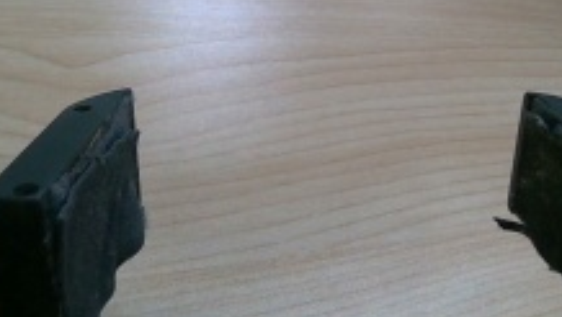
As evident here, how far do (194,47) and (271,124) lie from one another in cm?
4.0

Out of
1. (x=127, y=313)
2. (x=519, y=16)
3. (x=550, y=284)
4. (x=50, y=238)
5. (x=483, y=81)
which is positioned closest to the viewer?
(x=50, y=238)

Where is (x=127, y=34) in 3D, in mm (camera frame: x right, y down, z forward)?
(-50, -41, 181)

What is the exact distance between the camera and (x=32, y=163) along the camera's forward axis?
2.77 inches

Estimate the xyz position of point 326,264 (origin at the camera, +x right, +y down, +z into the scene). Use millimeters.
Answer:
(11, 26, 142)

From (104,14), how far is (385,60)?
10.1cm

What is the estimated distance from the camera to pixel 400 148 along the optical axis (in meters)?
0.18

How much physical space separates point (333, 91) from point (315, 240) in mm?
61

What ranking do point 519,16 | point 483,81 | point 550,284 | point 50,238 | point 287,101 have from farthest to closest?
point 519,16 → point 483,81 → point 287,101 → point 550,284 → point 50,238

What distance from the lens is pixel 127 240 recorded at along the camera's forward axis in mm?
90

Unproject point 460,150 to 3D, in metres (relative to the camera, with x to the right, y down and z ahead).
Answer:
(0.058, -0.003, 0.183)

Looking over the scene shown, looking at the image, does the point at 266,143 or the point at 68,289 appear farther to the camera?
the point at 266,143

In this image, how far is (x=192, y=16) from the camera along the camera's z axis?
19.5cm

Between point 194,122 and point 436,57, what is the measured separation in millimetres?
106

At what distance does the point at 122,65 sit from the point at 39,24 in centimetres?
3.1

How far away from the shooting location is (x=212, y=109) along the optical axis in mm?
167

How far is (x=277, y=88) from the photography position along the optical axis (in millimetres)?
181

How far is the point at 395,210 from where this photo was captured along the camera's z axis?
0.16 metres

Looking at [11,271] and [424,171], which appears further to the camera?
[424,171]

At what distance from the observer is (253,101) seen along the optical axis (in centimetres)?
17.4

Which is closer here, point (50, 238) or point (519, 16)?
point (50, 238)

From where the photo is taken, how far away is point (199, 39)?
18.8 centimetres

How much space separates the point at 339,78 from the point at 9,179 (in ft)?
0.46
